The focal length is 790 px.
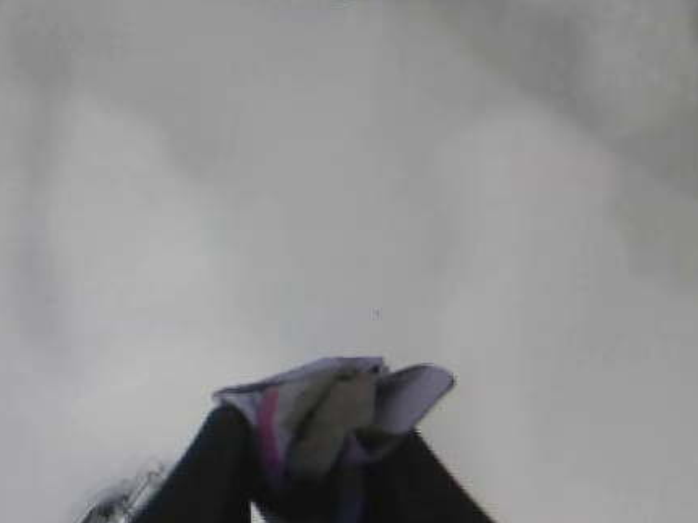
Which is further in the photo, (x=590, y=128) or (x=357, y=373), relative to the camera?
(x=590, y=128)

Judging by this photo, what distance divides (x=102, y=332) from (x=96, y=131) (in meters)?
0.06

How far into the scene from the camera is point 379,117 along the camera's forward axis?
222mm

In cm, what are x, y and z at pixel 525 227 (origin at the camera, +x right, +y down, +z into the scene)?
(4.8, -0.9, 22.1)

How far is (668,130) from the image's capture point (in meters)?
0.21

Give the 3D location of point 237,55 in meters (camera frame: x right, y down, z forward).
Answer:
(-0.032, -0.058, 0.224)

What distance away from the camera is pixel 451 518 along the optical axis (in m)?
0.09

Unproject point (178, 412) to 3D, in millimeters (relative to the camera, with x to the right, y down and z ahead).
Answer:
(-51, 45, 234)

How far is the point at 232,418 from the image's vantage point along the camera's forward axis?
11.1 cm

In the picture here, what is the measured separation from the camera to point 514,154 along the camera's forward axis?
8.64 inches

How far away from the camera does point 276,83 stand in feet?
0.73

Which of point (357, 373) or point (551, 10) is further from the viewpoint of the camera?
point (551, 10)

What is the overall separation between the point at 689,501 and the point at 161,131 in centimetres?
17.9

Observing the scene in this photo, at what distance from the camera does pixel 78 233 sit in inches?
9.15

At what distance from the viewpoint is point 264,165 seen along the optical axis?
0.23 m

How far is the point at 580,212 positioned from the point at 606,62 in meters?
0.04

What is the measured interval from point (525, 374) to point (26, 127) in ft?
0.53

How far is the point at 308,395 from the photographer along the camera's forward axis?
10.3 centimetres

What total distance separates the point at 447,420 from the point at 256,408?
0.428 ft

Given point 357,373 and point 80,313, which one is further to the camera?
point 80,313

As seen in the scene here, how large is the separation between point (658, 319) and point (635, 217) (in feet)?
0.09
